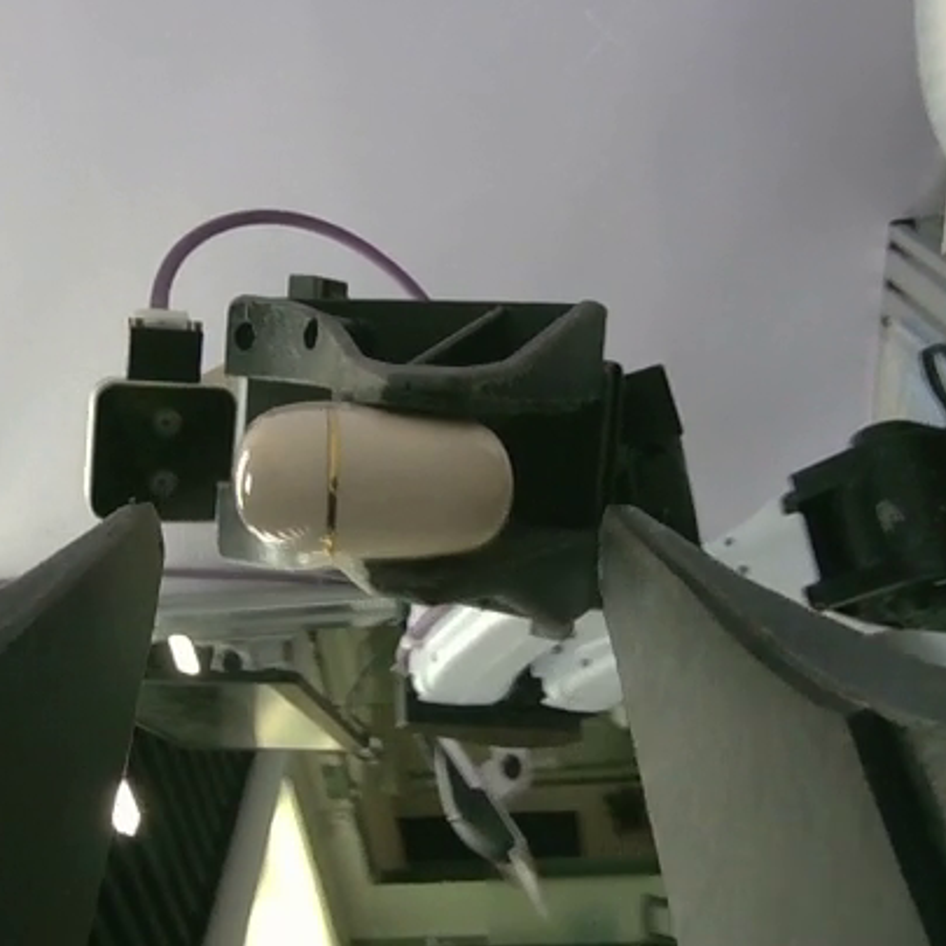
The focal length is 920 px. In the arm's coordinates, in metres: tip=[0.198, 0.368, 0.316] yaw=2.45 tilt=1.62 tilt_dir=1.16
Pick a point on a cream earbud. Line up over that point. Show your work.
Cream earbud: at (342, 484)
Where the gripper would land: (497, 515)
Offset right in the image ≈ -0.019 m
Offset up in the image ≈ 0.000 m
Image right, in the arm's axes = (cos(yaw), sin(yaw)) = (cos(2.45), sin(2.45)) = (-0.770, 0.638)
Image up, in the arm's axes = (-sin(yaw), cos(yaw)) = (-0.638, -0.770)
Move = offset right · image right + offset up · image up = -0.019 · (-0.770, 0.638) + 0.000 · (-0.638, -0.770) = (0.015, -0.012) m
New position = tip + move = (0.198, 0.368) + (0.015, -0.012) = (0.213, 0.356) m
Distance to move = √(0.015² + (-0.012)²) = 0.019 m
Lined up before the move (within 0.02 m)? 0.019 < 0.02, so yes
